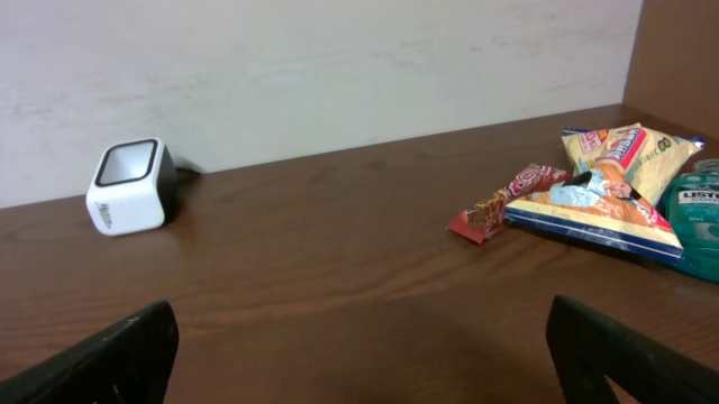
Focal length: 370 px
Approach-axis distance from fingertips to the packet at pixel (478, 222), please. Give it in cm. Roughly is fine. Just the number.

25

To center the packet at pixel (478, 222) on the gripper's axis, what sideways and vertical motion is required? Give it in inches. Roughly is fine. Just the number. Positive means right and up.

5, -4

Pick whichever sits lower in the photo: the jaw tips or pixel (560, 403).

pixel (560, 403)

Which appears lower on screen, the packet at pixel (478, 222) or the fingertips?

the fingertips

